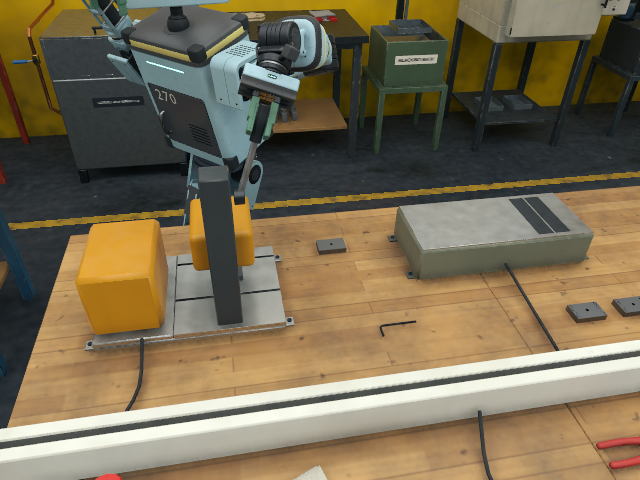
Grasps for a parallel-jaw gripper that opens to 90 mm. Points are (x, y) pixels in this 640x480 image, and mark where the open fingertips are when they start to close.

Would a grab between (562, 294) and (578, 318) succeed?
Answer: No

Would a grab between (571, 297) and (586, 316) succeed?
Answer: No

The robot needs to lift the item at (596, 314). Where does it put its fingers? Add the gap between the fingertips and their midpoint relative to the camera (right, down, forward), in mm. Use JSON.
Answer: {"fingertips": [[577, 301], [596, 326]], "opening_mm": 90, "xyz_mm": [670, 186, 1314]}

